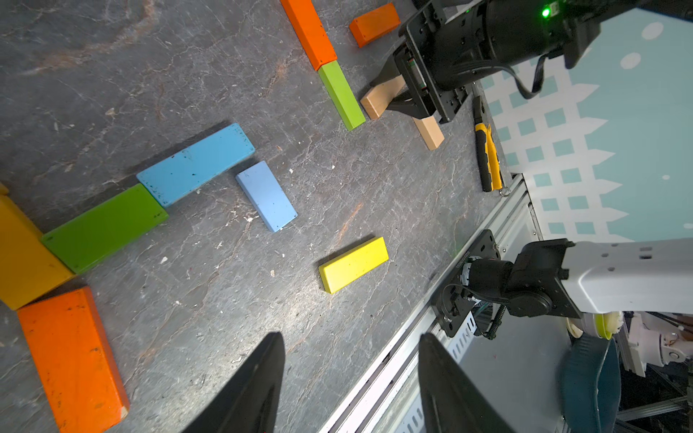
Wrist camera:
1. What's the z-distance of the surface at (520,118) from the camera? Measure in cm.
52.3
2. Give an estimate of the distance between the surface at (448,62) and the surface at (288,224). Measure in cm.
21.9
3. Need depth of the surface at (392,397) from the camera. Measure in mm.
306
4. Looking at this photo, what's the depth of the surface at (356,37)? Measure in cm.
32.3
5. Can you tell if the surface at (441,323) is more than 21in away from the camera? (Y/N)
N
